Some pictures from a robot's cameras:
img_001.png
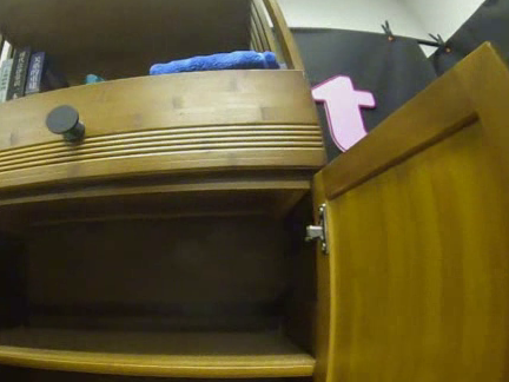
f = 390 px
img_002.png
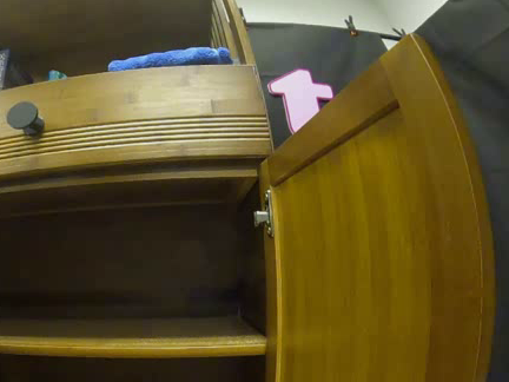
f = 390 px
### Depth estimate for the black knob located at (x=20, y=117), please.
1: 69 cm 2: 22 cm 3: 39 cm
3: 39 cm

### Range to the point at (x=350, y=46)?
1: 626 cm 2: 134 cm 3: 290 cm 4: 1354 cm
2: 134 cm

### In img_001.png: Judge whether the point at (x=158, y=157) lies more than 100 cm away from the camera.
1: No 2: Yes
1: No

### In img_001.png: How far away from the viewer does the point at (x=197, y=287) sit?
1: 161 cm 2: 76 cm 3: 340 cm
2: 76 cm

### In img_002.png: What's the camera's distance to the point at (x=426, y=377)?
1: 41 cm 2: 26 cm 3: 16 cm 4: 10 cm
3: 16 cm

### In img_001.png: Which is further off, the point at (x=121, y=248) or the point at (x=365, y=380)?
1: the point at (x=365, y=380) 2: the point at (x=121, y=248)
2: the point at (x=121, y=248)

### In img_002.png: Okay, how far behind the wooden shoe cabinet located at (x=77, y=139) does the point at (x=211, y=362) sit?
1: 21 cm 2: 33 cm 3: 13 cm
2: 33 cm

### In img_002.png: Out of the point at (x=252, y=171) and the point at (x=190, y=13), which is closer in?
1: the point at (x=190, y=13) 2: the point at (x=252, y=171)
2: the point at (x=252, y=171)

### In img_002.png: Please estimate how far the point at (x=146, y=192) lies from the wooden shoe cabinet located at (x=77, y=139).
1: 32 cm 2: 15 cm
2: 15 cm

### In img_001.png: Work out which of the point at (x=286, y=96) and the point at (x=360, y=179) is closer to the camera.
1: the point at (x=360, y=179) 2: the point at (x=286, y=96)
1: the point at (x=360, y=179)

